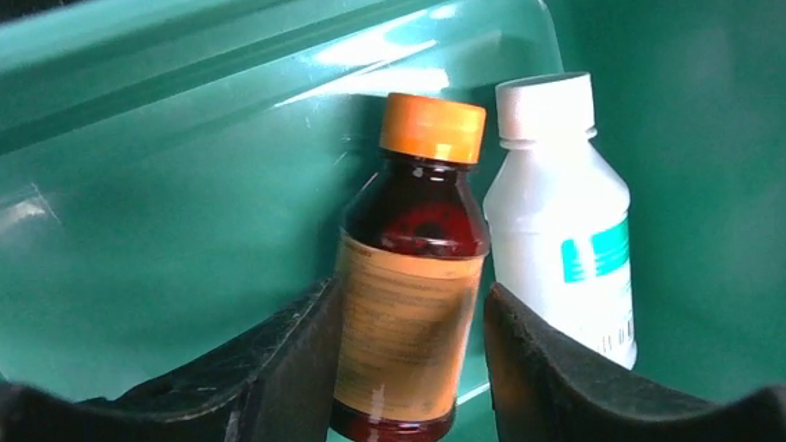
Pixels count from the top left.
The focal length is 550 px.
<question>Which direction, as seen by the camera, would carry the amber bottle at (x=415, y=248) away from the white bottle at (x=566, y=236) rather than toward it: right or left?
A. left
B. right</question>
<answer>A.</answer>
<question>Would a robot that believes the amber bottle at (x=415, y=248) is further left than the white bottle at (x=566, y=236) in this view be mistaken?
A. yes
B. no</question>
<answer>B.</answer>
